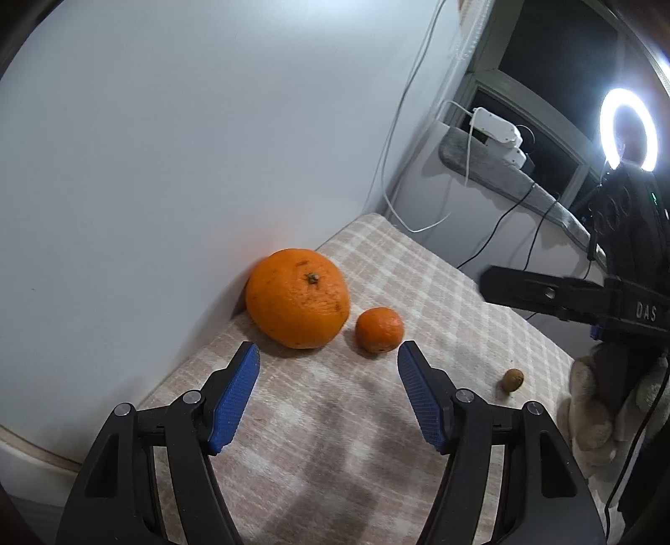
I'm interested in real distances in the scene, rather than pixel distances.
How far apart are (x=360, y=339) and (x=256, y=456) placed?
0.115m

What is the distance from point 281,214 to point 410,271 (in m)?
0.199

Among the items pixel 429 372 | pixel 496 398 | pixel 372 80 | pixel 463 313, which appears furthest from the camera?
pixel 463 313

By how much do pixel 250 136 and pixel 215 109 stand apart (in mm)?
26

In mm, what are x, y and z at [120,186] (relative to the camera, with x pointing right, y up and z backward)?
(-64, 28, -56)

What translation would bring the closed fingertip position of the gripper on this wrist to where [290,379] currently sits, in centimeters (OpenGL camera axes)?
(-2.6, -3.2, -2.9)

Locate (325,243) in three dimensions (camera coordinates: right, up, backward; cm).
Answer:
(-0.5, 3.9, -28.8)

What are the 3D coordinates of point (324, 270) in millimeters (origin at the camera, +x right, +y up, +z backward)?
(-4, 6, -170)

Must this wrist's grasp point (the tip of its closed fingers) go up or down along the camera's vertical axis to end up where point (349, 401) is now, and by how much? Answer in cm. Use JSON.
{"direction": "down", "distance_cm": 4.9}

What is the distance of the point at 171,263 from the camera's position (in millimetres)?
96

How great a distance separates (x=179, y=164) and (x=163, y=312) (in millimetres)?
71

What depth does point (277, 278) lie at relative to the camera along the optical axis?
0.157 meters

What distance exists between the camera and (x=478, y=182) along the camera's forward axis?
1.402ft

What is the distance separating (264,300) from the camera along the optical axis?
155 mm

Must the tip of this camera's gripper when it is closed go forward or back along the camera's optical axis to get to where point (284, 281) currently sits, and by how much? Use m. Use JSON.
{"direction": "forward", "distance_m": 0.025}

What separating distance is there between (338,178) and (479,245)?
0.425m

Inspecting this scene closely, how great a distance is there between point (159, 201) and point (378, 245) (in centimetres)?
28.3

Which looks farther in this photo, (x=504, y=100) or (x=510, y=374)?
(x=504, y=100)

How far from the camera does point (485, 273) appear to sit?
115 mm

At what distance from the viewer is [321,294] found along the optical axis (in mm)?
159

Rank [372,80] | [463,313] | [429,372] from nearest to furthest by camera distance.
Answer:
[429,372]
[372,80]
[463,313]

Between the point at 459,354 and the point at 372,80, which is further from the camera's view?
the point at 459,354

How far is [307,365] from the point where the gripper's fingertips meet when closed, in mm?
52

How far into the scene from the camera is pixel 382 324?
7.31 inches

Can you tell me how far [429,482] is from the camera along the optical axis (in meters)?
0.125

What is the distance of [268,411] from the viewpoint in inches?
5.44
